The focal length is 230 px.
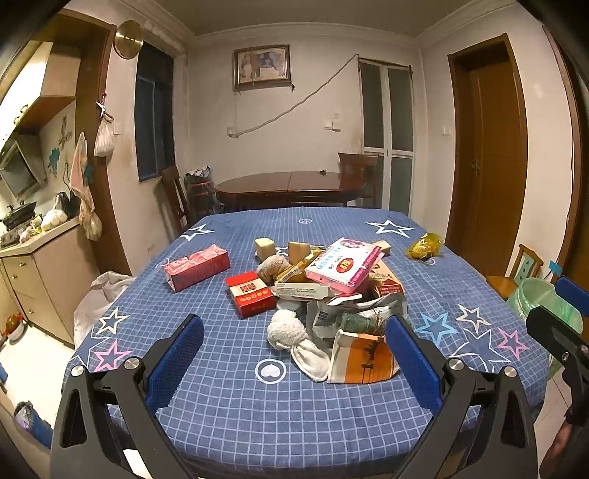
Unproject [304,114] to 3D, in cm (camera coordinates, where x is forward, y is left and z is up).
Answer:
(202.2, -10.2, 141.0)

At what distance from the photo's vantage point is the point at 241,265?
1.544 ft

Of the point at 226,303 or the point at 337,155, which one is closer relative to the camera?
the point at 226,303

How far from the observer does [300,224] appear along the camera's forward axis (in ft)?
2.289

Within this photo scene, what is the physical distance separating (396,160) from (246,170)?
5.498ft

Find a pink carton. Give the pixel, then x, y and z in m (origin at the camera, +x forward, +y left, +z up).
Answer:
(197,263), at (0.410, 0.190, -0.023)

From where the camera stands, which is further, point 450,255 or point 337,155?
point 337,155

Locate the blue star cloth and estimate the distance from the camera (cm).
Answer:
[221,398], 19.9 cm

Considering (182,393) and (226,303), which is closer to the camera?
(182,393)

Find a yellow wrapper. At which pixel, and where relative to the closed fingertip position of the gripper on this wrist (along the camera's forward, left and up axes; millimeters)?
[422, 247], offset (325, -290, 44)

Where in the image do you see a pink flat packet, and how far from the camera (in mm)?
(342, 263), 310 mm

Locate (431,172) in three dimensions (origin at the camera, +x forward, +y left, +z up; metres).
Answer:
(2.110, -1.539, 0.892)

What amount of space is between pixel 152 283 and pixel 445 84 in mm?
2698

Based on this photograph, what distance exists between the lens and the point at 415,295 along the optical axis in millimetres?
350

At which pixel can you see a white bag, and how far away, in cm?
(103, 295), 104.8 cm

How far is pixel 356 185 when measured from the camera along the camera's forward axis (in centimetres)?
140.6

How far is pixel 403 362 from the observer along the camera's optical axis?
0.278 feet

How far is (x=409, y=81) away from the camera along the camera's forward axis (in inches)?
71.06

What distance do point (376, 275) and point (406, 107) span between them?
2.564m

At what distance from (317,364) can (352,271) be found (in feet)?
0.428

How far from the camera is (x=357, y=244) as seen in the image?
1.162 ft

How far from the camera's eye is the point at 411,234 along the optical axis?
609 mm

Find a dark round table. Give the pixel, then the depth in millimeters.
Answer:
[286, 187], 1287 millimeters
